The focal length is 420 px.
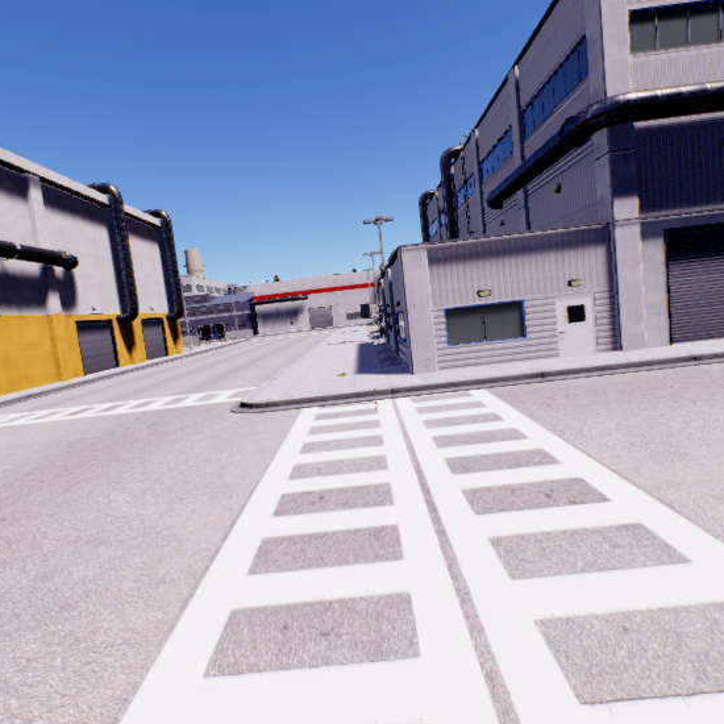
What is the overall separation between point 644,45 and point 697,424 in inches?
595

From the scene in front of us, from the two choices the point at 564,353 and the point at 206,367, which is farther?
the point at 206,367

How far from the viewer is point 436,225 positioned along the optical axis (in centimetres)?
4977

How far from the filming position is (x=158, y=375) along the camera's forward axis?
29.7m

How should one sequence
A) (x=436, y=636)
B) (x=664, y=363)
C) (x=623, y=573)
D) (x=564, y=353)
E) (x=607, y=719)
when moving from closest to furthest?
1. (x=607, y=719)
2. (x=436, y=636)
3. (x=623, y=573)
4. (x=664, y=363)
5. (x=564, y=353)

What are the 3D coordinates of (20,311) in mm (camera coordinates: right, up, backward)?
(-22993, 3440, -27768)

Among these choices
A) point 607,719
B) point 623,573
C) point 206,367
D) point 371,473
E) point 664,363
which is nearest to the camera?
point 607,719

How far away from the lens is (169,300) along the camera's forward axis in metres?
49.7

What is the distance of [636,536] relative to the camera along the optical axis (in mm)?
5033

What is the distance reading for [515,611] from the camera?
4072 millimetres

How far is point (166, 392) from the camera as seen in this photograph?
2082 cm

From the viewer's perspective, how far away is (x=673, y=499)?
5755mm

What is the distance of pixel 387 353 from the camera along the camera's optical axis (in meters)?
26.6

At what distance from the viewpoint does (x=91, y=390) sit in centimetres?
2551

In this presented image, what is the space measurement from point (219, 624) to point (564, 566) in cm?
363

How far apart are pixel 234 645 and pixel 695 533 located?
5.13 meters

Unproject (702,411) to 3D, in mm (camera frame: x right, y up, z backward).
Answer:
(7260, -1037, -9192)

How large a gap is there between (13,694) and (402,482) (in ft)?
17.0

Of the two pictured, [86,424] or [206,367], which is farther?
[206,367]

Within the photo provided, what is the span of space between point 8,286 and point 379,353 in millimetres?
24723

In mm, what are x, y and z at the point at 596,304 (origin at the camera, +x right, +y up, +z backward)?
(9031, 2231, -16325)

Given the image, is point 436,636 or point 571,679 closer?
point 571,679

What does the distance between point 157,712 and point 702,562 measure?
17.3 feet
